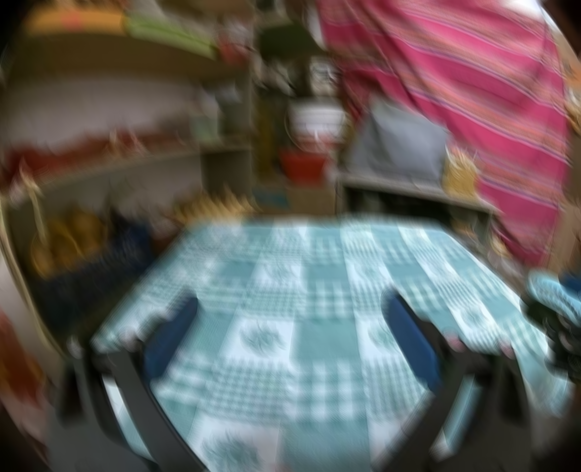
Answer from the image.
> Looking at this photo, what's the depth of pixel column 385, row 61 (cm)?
91.1
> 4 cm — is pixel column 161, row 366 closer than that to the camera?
nope
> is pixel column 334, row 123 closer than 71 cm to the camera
nope
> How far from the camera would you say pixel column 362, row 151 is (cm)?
102.2
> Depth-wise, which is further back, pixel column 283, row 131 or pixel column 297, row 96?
pixel column 283, row 131
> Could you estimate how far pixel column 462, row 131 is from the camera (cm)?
86.6
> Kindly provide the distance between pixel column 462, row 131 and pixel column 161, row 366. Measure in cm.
140.5
